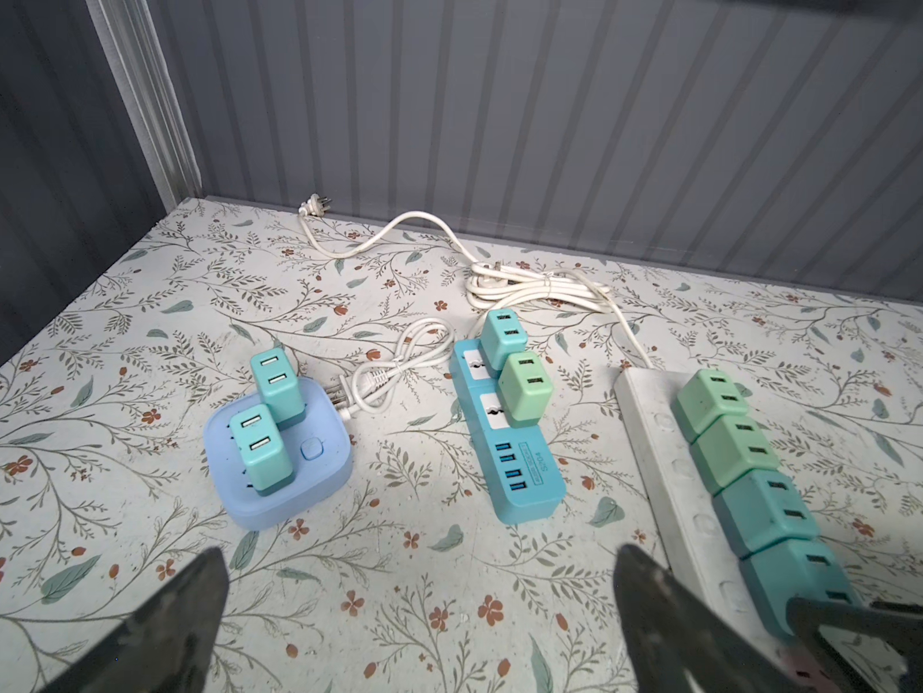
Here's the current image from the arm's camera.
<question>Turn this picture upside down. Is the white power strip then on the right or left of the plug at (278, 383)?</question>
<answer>Left</answer>
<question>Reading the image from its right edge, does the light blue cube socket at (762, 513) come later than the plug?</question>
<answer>No</answer>
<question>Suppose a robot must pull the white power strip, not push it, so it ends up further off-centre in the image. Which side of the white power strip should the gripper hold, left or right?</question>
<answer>Right</answer>
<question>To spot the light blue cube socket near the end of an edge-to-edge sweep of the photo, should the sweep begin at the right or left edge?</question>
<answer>Left</answer>
